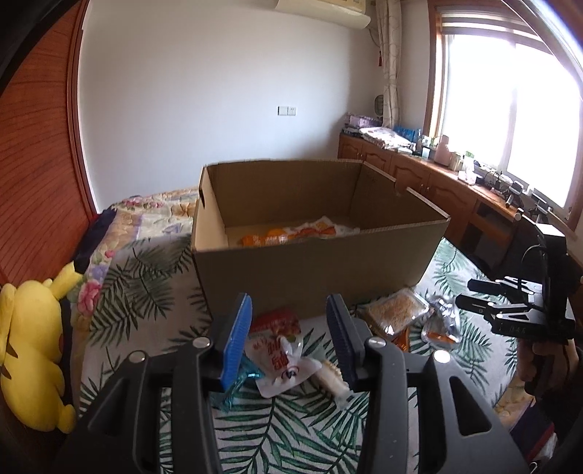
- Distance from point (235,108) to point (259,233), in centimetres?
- Looks like 170.2 centimetres.
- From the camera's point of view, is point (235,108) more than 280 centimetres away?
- no
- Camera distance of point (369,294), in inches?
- It's 10.6 inches away.
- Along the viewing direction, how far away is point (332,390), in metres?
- About 0.171 metres from the camera.
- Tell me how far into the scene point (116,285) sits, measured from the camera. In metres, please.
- 0.260 metres.
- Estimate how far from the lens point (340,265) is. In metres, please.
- The camera is 0.209 metres from point (340,265).
